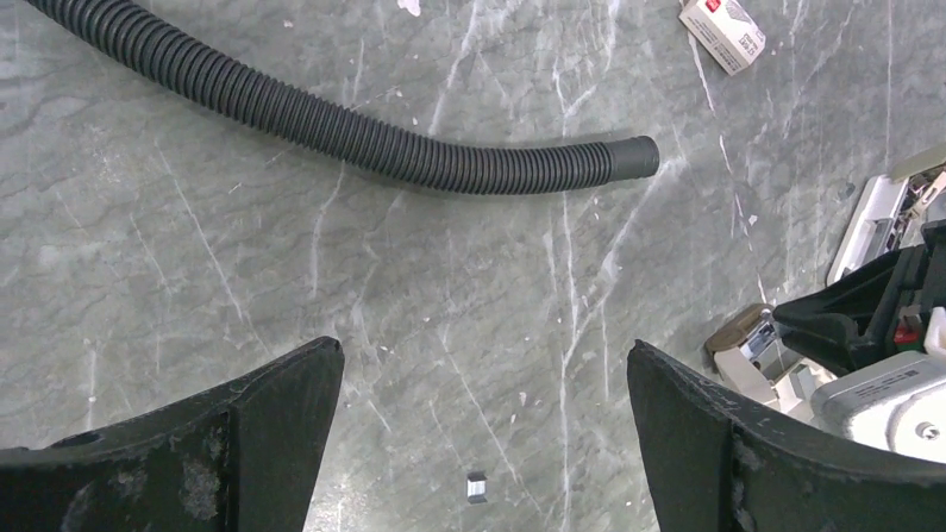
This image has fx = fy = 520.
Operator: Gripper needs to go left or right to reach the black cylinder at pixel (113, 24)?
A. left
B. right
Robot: A.
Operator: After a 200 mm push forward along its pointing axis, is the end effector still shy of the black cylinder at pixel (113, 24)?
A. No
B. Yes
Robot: A.
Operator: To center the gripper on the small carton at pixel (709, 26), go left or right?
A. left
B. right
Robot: B.
